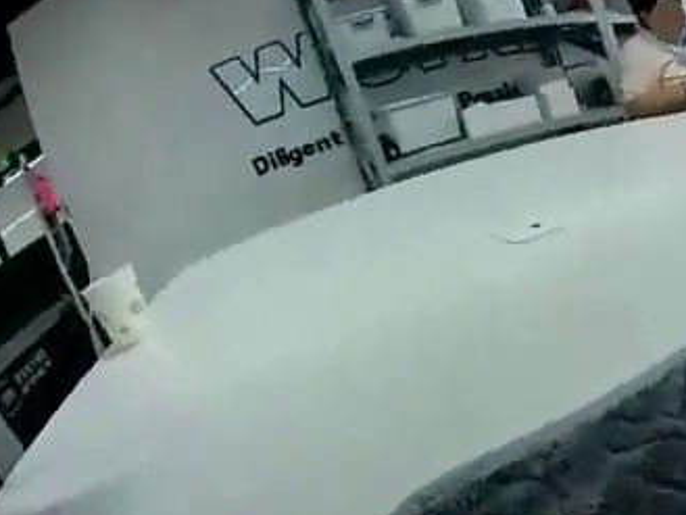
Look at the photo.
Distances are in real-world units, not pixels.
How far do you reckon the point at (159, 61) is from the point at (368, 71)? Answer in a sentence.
distance from the point at (159, 61) to the point at (368, 71) is roughly 4.1 ft

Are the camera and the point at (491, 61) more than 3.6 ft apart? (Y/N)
Y

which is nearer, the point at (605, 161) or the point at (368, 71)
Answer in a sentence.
Comparing how far the point at (605, 161) and the point at (368, 71) are from the camera, the nearer is the point at (605, 161).

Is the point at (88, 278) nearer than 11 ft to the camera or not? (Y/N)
Y

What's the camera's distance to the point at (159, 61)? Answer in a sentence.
The distance between the lens and the point at (159, 61) is 7.5 ft.

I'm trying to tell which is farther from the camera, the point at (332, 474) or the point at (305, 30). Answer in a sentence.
For the point at (332, 474) versus the point at (305, 30), the deeper object is the point at (305, 30).

